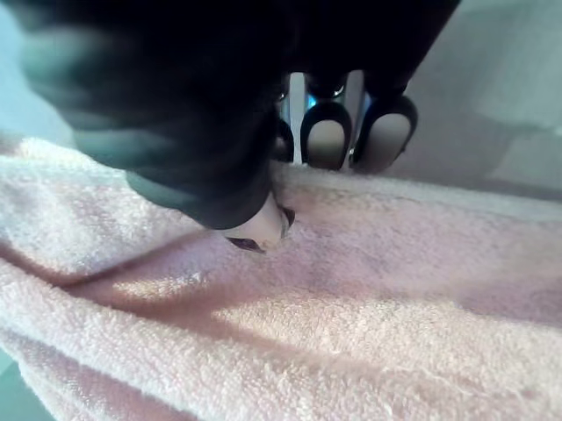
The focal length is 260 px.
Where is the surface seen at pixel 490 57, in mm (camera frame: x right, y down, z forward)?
(105, -78, 127)

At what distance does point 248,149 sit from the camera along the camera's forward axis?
0.209 feet

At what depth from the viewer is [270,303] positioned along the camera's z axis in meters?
0.114

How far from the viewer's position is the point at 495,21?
123 mm

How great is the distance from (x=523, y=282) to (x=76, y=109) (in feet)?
0.550

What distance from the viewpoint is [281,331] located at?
0.362ft

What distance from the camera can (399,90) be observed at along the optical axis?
8.4cm

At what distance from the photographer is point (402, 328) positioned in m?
0.109

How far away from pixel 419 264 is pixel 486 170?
0.070 metres

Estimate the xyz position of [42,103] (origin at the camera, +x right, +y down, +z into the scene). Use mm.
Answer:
(-113, -56, 129)

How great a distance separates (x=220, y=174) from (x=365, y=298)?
0.084 m

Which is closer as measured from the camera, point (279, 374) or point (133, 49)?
point (133, 49)

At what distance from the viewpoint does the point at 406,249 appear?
109mm

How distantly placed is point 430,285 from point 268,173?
0.279 feet

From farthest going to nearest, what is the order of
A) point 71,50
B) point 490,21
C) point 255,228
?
point 490,21 > point 255,228 > point 71,50

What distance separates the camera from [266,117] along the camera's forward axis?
6.2cm

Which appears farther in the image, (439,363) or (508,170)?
(508,170)

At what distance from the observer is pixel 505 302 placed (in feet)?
0.376

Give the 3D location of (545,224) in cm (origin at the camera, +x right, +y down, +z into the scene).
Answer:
(11.8, 0.3, 11.3)

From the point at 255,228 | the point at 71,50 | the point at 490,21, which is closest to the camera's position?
the point at 71,50

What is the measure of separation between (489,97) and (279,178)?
11.7 centimetres

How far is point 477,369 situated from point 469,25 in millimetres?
157

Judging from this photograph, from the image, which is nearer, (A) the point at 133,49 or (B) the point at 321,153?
(A) the point at 133,49
